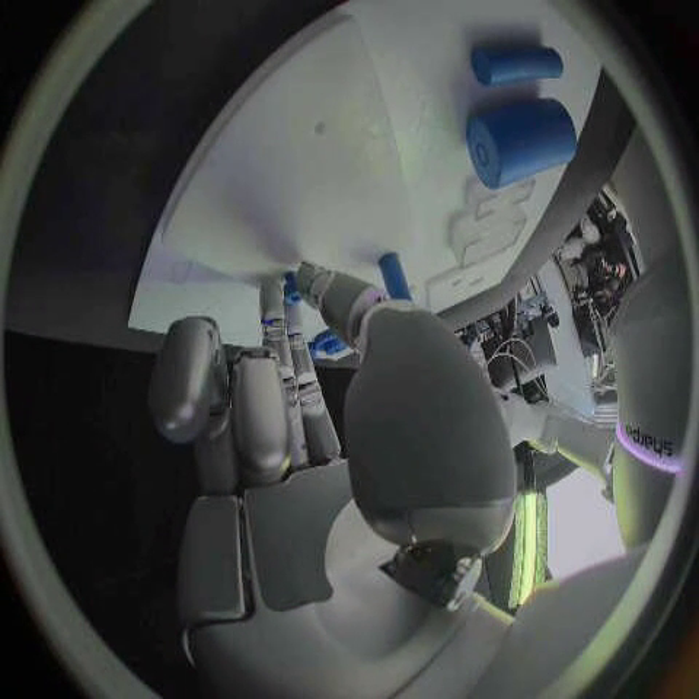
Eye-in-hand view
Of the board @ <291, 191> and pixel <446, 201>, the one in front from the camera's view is the board @ <291, 191>.
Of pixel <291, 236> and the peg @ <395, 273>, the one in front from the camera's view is pixel <291, 236>.
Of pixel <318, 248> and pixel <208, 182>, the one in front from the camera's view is pixel <208, 182>.
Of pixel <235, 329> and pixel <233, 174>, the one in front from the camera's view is pixel <233, 174>.
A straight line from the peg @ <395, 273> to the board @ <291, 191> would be 0.08 metres long.
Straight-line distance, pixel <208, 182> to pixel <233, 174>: 0.01 metres.
